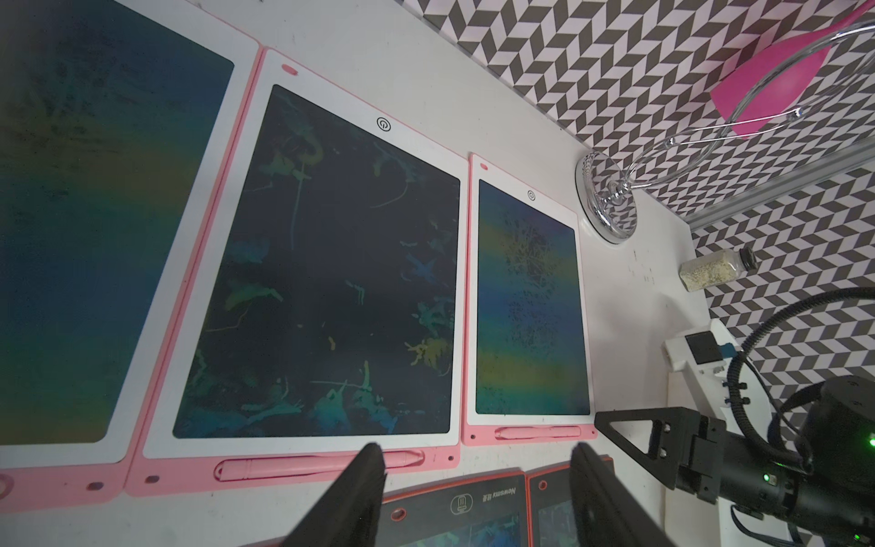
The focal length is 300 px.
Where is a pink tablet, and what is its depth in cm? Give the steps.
Position in the image: (527, 356)
Edges: (529, 186), (529, 442)
Size in the image = 442 - 186 = 256 px
Physical size: about 28.6 cm
Depth = focal length * physical size / size in the image = 300 * 28.6 / 256 = 33.5 cm
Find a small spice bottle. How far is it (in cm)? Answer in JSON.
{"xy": [721, 266], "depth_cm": 59.0}
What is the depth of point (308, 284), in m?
0.22
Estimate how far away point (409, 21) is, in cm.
35.5
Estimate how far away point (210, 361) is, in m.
0.18
